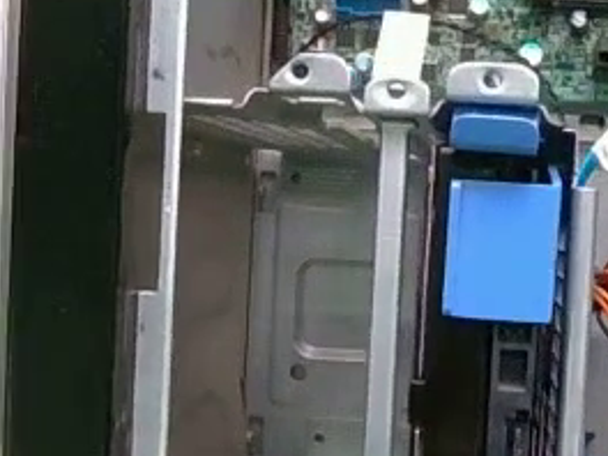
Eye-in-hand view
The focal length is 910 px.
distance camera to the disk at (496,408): 6.8 inches
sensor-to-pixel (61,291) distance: 6.6 inches
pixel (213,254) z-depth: 11.2 inches
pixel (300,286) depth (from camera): 13.2 inches
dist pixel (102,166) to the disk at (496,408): 3.3 inches
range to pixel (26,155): 6.6 inches
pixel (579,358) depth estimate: 7.0 inches
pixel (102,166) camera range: 6.5 inches
